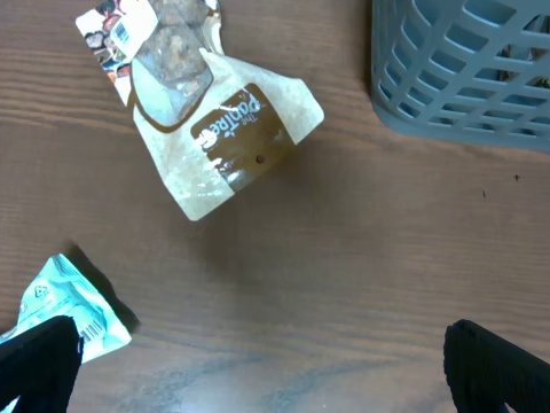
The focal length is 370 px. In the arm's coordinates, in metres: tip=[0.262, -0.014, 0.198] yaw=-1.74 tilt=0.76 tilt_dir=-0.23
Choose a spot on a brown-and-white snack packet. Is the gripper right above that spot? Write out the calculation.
Brown-and-white snack packet: at (224, 114)
Where the gripper would land: (245, 328)
Error right in the image ≈ -0.024 m
Error up in the image ≈ 0.167 m
Image right, in the arm's axes = (cos(yaw), sin(yaw)) = (cos(-1.74), sin(-1.74)) = (-0.168, -0.986)
Image up, in the arm's axes = (-sin(yaw), cos(yaw)) = (0.986, -0.168)
Move = error right × image right + error up × image up = -0.024 × (-0.168, -0.986) + 0.167 × (0.986, -0.168) = (0.169, -0.004) m
New position = tip + move = (0.262, -0.014) + (0.169, -0.004) = (0.431, -0.018) m
Length of the move = √(0.169² + (-0.004)²) = 0.169 m
Lined up (within 0.02 m)? 0.169 ≥ 0.02, so no
